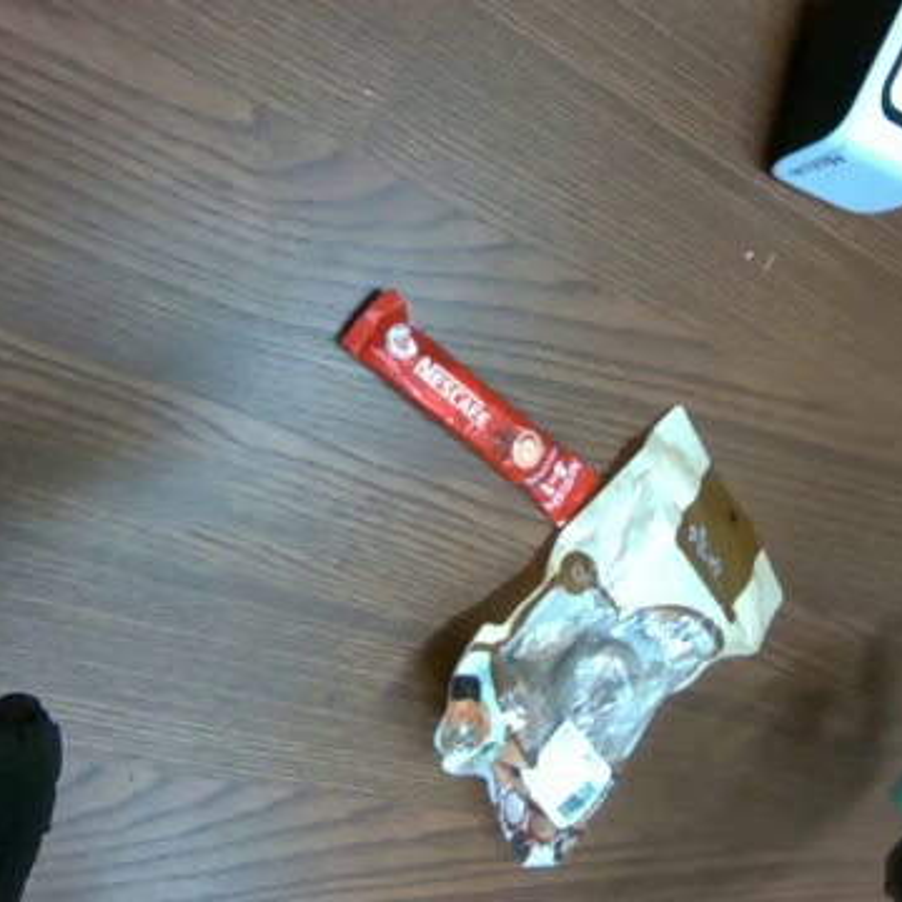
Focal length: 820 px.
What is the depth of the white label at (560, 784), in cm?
41.0
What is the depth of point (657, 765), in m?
0.483
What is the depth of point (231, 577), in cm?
35.8
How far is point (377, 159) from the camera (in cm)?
36.2
